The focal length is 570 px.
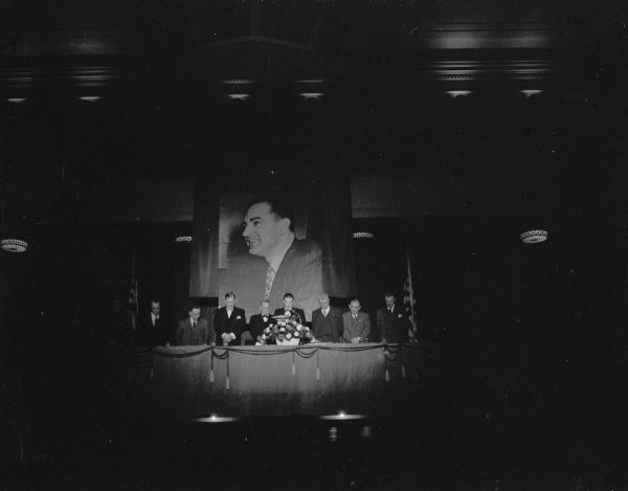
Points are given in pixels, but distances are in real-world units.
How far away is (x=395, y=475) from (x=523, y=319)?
4207mm

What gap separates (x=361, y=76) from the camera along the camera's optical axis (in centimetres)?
895

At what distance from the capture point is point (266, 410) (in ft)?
21.9

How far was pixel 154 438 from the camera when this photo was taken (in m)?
6.64

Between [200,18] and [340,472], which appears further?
[200,18]

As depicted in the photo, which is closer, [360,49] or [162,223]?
[360,49]

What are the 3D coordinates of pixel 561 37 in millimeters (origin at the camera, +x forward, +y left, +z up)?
(8500, -3678, 3095)

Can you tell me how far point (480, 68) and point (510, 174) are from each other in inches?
82.5

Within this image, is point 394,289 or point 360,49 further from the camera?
point 394,289

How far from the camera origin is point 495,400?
6.64m

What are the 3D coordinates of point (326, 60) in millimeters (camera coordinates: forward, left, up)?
(8398, -177, 2720)

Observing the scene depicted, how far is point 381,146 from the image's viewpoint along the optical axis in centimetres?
1012

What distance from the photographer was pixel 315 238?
9.66 meters

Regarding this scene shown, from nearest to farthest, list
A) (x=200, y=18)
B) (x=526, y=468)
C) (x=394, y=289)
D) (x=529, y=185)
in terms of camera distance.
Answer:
1. (x=526, y=468)
2. (x=200, y=18)
3. (x=529, y=185)
4. (x=394, y=289)

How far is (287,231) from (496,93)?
13.4 feet

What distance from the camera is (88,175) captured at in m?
10.0

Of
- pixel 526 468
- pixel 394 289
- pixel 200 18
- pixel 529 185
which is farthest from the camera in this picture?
pixel 394 289

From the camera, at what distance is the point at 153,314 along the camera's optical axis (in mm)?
9688

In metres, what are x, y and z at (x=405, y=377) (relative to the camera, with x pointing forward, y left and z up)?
(6.84, -1.09, -1.58)

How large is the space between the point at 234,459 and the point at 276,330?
1.72 metres

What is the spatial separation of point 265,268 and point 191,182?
7.63ft

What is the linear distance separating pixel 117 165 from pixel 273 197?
2837mm

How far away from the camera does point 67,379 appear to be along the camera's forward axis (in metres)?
6.62
